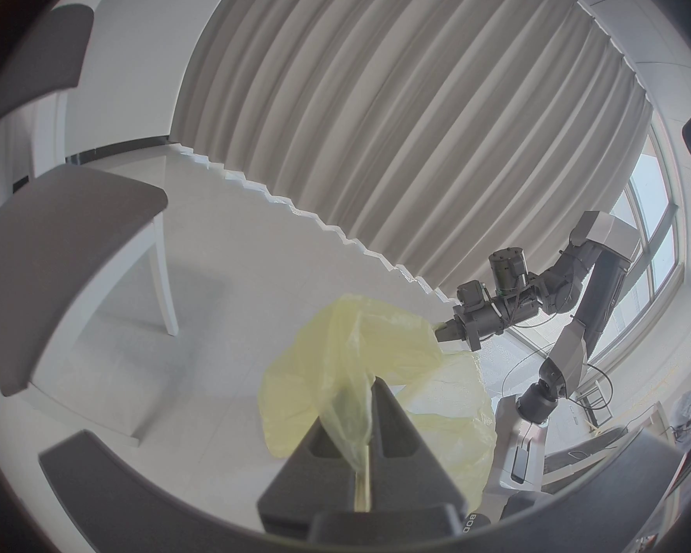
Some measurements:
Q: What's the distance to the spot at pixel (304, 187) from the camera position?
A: 1305 millimeters
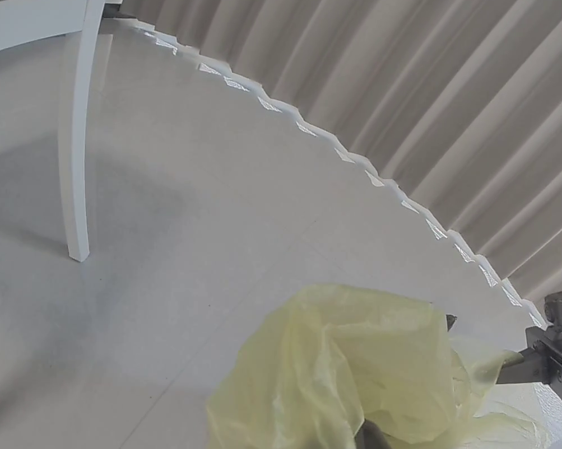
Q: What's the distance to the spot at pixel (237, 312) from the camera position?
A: 513 millimeters
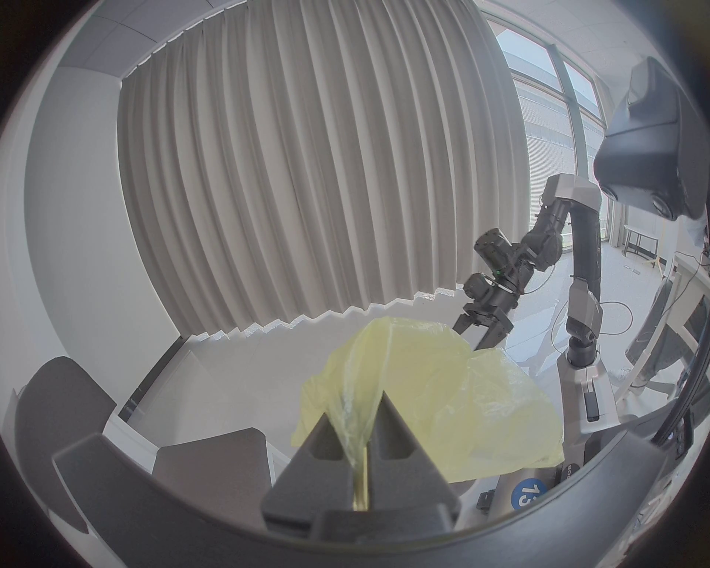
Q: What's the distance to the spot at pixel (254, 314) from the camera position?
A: 1496 millimeters
